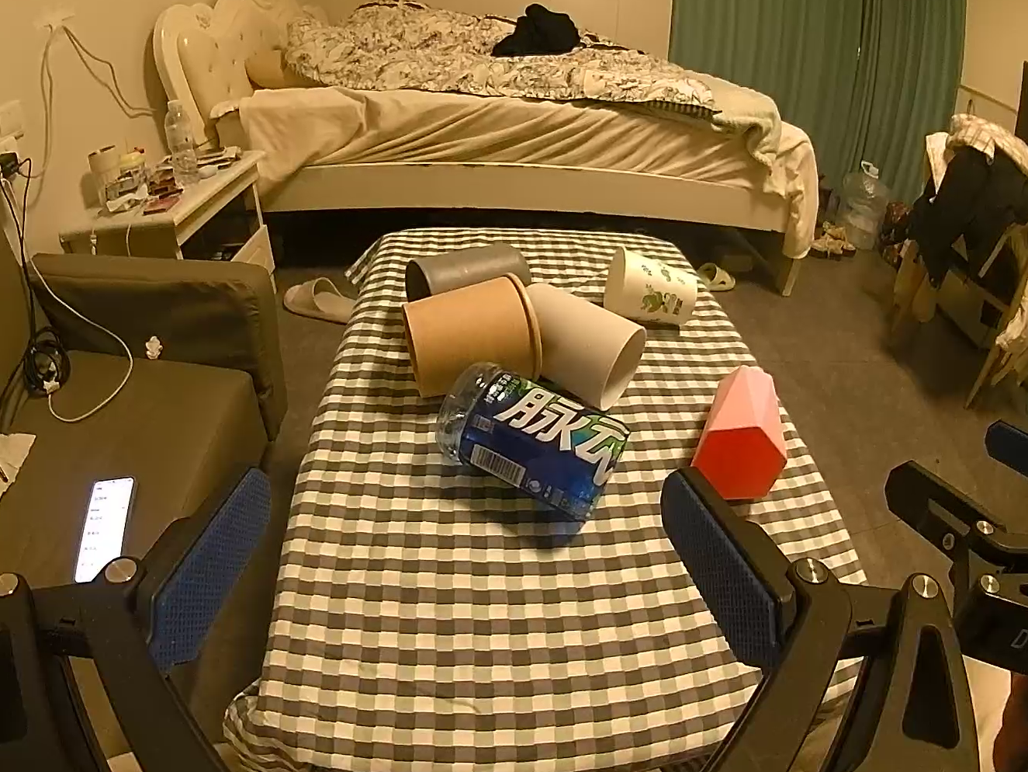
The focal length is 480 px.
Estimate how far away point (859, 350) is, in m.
1.199
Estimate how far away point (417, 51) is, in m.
1.470
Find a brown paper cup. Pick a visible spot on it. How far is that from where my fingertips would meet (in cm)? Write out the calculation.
Where the fingertips would meet: at (463, 459), depth ≈ 13.1 cm
Brown paper cup: at (488, 322), depth ≈ 32.6 cm
Forward = object depth − fingertip depth = 32.6 − 13.1 = 19.5 cm
Right of the fingertips ≈ 1.7 cm
Down from the fingertips ≈ -4.3 cm
Distance = √(forward² + right² + down²) = √(19.5² + 1.7² + (-4.3)²) = 20.0 cm
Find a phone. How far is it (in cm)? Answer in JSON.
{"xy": [113, 494], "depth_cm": 46.4}
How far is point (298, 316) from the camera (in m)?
1.311
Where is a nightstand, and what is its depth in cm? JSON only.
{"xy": [164, 234], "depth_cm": 81.5}
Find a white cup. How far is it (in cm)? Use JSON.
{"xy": [643, 287], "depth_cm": 40.9}
